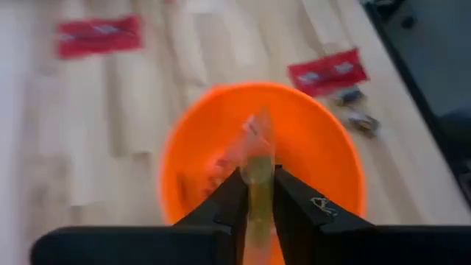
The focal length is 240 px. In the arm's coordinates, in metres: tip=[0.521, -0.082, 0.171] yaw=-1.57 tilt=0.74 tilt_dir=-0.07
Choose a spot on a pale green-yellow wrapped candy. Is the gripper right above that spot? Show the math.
Pale green-yellow wrapped candy: at (257, 154)
Going straight down, the gripper lands at: (259, 176)
Gap right in the picture ≈ -0.003 m
Gap up in the picture ≈ 0.006 m
Picture right, in the arm's axes = (cos(yaw), sin(yaw)) = (cos(-1.57), sin(-1.57)) = (0.001, -1.000)
Picture up, in the arm's axes = (-sin(yaw), cos(yaw)) = (1.000, 0.001)
Move = gap right × picture right + gap up × picture up = -0.003 × (0.001, -1.000) + 0.006 × (1.000, 0.001) = (0.006, 0.003) m
Goal = tip + move = (0.521, -0.082) + (0.006, 0.003) = (0.527, -0.079) m
Length of the move = √(0.006² + 0.003²) = 0.007 m
Lined up (within 0.02 m)? 0.007 < 0.02, so yes
